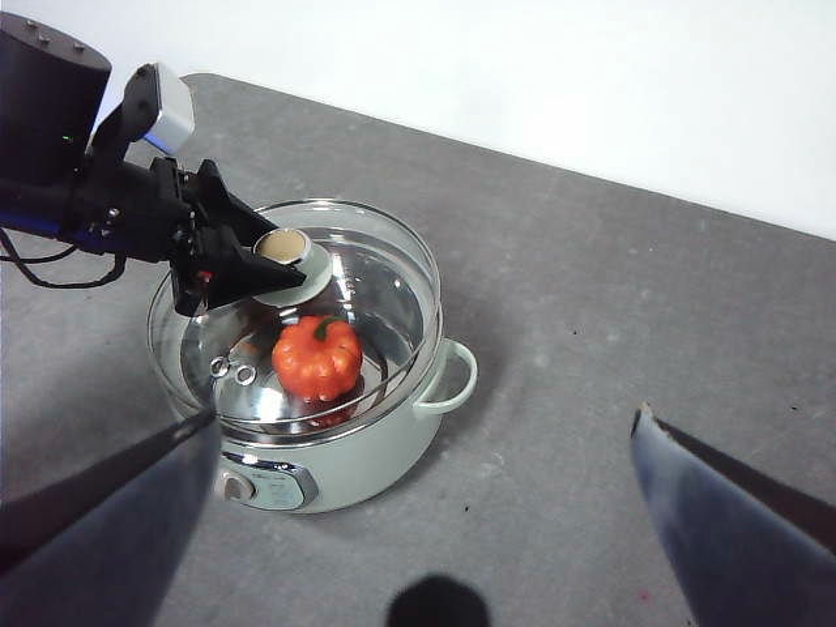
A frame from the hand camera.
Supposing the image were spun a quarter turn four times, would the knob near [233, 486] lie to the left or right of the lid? Left
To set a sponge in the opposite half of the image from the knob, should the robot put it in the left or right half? Right
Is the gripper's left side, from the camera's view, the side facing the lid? Yes
